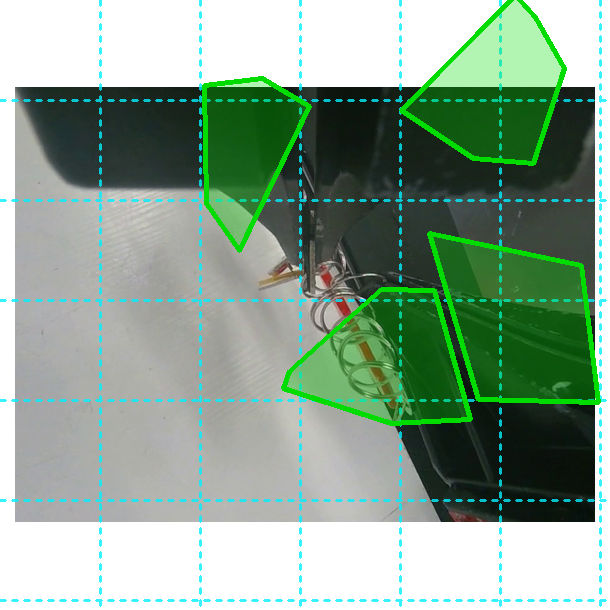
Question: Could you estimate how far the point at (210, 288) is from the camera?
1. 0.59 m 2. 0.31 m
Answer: 2. 0.31 m

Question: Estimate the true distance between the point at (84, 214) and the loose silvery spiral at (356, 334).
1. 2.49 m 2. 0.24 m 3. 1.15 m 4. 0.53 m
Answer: 2. 0.24 m

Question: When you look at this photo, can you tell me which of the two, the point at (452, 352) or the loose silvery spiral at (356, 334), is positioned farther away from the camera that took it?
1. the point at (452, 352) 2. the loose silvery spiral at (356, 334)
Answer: 2. the loose silvery spiral at (356, 334)

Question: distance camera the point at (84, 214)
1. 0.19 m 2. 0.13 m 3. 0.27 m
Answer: 3. 0.27 m

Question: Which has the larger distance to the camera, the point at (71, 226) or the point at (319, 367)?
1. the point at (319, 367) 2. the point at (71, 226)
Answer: 1. the point at (319, 367)

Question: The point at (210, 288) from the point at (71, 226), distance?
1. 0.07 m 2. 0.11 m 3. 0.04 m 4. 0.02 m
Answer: 2. 0.11 m

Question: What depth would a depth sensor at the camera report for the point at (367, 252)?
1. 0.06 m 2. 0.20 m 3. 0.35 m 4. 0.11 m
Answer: 3. 0.35 m

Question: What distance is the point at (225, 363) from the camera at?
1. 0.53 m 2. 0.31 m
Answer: 2. 0.31 m

